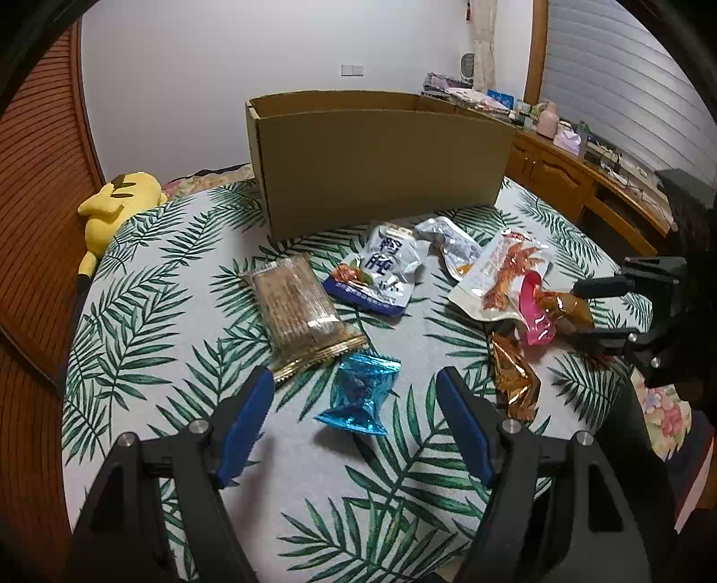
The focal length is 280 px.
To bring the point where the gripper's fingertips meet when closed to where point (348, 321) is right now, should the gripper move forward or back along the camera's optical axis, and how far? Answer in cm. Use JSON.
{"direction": "forward", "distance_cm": 6.7}

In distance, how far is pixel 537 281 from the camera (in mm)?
200

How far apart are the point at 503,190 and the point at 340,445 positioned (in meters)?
0.45

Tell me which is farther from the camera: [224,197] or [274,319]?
[224,197]

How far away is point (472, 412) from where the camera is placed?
8.2 centimetres

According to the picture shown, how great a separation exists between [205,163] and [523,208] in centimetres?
196.2

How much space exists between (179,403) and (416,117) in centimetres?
29.7

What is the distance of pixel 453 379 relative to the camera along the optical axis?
103mm

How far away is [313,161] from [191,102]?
6.007 feet

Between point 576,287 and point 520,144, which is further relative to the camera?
point 520,144

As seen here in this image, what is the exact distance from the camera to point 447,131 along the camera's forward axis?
232 mm

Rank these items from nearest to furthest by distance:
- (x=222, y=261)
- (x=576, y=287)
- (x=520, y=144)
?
(x=576, y=287)
(x=222, y=261)
(x=520, y=144)

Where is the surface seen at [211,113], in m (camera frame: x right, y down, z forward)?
(-0.954, -1.215, 1.326)

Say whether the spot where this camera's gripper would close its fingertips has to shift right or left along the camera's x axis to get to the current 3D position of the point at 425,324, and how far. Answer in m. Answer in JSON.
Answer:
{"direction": "right", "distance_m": 0.051}

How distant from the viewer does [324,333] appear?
168 millimetres

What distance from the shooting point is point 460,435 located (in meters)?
0.09

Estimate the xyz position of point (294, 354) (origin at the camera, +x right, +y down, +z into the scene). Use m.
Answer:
(-0.038, 0.035, 0.165)

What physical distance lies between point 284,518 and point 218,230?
0.28m

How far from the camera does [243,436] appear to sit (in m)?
0.08

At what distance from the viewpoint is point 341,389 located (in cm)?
15.7

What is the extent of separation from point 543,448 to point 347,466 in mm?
102

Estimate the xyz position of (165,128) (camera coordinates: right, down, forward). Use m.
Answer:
(-1.262, -1.118, 1.230)

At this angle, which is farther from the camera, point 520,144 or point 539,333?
point 520,144

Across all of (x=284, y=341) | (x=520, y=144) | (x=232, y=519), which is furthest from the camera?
(x=520, y=144)

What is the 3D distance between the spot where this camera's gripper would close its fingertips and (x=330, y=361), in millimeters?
48

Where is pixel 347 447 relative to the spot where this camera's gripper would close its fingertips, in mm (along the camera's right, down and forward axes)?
(-4, 48, 6)

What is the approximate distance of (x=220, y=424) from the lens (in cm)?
7.5
